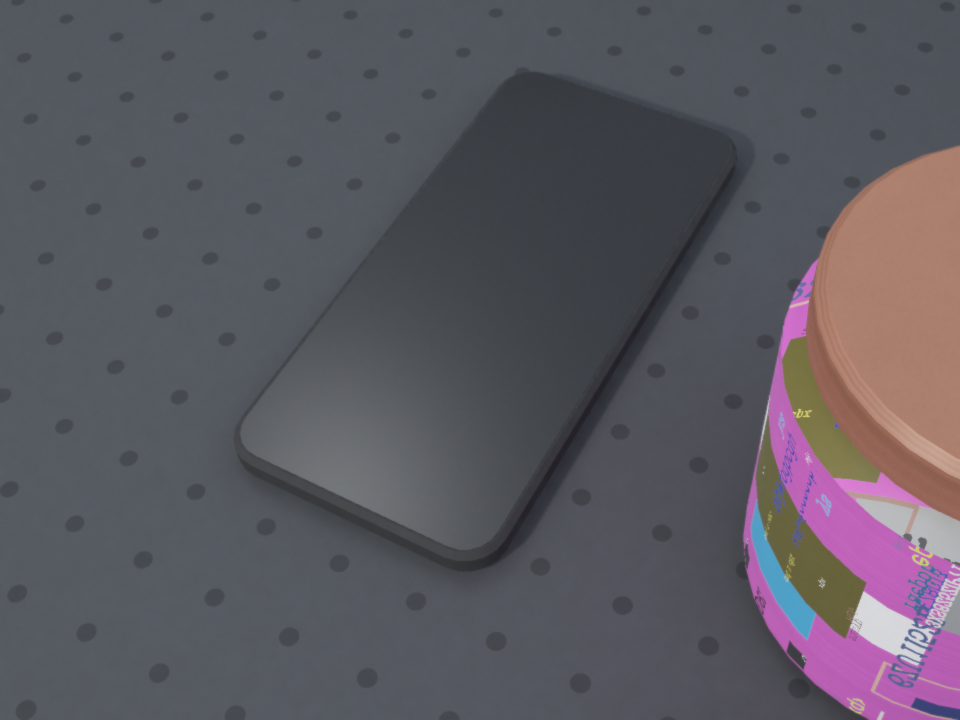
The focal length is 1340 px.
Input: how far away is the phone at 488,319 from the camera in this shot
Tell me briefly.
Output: The distance from the camera to the phone at 488,319 is 0.346 meters.
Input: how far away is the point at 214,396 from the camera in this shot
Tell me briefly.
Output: The distance from the camera to the point at 214,396 is 0.347 meters.
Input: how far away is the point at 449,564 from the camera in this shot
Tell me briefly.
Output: The distance from the camera to the point at 449,564 is 0.310 meters.
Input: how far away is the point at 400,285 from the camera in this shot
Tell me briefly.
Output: The distance from the camera to the point at 400,285 is 0.355 meters.
